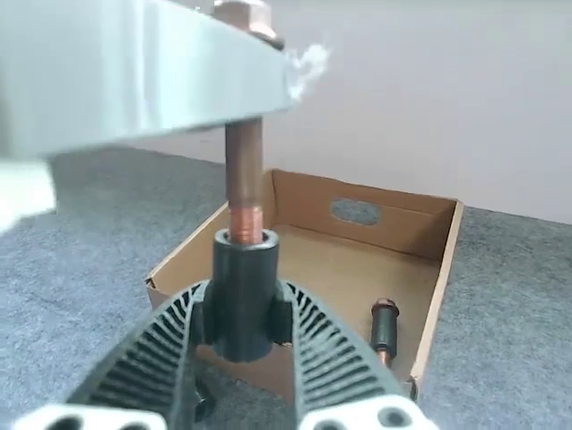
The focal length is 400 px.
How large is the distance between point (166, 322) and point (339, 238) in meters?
0.32

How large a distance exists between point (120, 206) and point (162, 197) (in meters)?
0.05

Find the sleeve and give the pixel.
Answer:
(243, 269)

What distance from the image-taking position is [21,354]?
13.18 inches

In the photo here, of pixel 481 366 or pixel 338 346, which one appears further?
pixel 481 366

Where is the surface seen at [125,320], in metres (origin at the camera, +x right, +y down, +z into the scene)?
(-0.140, 0.092, 0.359)

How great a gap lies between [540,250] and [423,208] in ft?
0.40

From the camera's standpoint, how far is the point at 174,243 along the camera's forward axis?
0.45 m

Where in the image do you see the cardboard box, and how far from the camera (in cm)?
(447, 259), 27.6 cm

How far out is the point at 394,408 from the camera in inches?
2.97

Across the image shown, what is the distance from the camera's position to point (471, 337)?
0.30m

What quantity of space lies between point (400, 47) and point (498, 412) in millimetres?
316

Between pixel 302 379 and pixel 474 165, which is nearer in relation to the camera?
pixel 302 379

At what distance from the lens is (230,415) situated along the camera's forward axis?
273 millimetres

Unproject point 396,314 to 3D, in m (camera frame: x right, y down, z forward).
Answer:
(0.083, 0.075, 0.302)

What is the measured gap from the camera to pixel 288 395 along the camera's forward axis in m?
0.27

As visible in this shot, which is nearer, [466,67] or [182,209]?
[466,67]

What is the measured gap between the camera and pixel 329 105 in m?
0.45

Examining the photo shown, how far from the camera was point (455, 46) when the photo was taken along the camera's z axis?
1.194 feet
